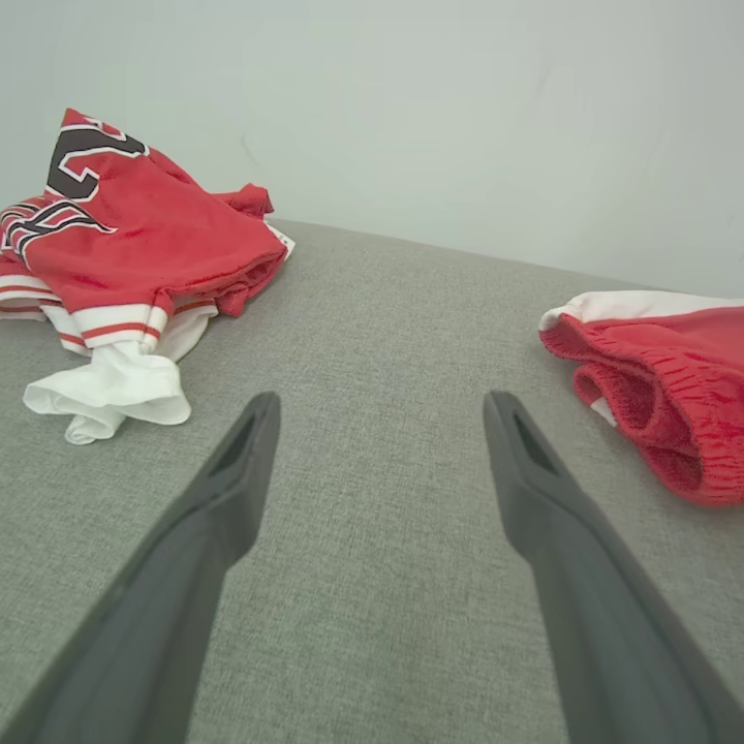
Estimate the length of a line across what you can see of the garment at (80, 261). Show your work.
Real size ≈ 13.1 cm
Edge pixels: (2, 213), (200, 335)
Apparent size = √((200 − 2)² + (335 − 213)²) = 233 px
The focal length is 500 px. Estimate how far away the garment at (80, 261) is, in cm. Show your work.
Distance from the camera = focal length × real size / apparent size = 500 × 13.1 / 233 = 28.1 cm
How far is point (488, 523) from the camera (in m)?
0.201
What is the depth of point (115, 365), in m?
0.230
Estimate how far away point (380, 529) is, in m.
0.197
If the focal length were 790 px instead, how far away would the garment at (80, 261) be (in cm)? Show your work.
Distance from the camera = focal length × real size / apparent size = 790 × 13.1 / 233 = 44.4 cm
